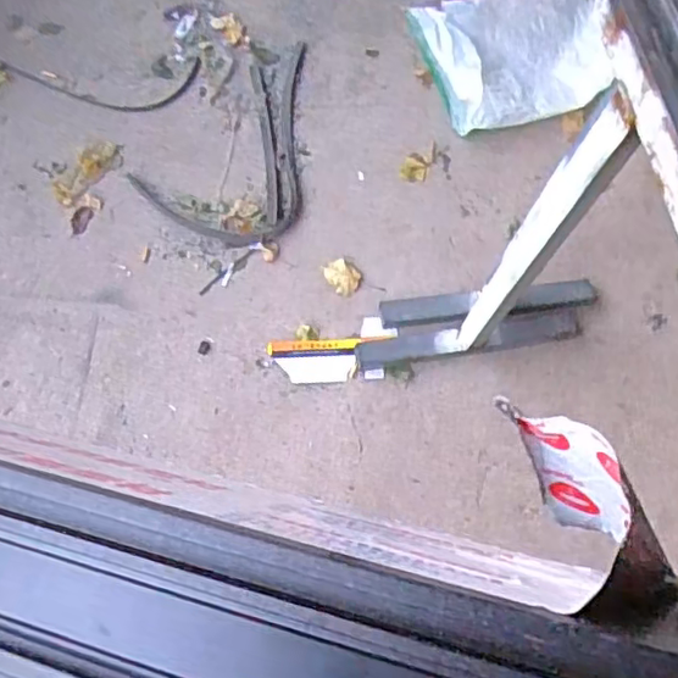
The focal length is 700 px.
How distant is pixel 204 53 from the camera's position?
1868 millimetres

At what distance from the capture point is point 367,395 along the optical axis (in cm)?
152.9

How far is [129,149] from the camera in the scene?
5.700ft

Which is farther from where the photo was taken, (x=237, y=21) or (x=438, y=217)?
(x=237, y=21)

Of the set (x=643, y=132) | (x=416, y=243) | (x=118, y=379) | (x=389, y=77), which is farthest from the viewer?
(x=389, y=77)

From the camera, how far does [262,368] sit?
1.555 metres

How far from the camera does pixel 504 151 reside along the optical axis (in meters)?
1.788

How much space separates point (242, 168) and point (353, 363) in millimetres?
587

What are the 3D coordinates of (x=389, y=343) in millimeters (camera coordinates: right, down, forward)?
(113, 10, 1552)

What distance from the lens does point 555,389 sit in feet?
5.202

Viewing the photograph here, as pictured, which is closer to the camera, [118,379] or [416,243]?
[118,379]

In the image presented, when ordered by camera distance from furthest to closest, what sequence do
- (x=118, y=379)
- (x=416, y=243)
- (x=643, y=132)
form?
1. (x=416, y=243)
2. (x=118, y=379)
3. (x=643, y=132)

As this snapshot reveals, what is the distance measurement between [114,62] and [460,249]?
1.059 metres

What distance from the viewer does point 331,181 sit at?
68.63 inches

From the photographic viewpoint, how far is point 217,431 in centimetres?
149.7

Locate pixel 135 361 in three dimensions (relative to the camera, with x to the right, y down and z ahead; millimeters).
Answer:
(-444, 49, 1523)

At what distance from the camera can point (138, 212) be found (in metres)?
1.669

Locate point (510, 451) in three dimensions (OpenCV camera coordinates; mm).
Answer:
(369, 243, 1499)

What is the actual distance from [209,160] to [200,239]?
229mm

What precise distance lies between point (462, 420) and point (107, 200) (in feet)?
3.242

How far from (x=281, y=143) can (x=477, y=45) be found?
1.886 ft

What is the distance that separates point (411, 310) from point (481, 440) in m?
0.330

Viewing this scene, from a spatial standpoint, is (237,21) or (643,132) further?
(237,21)
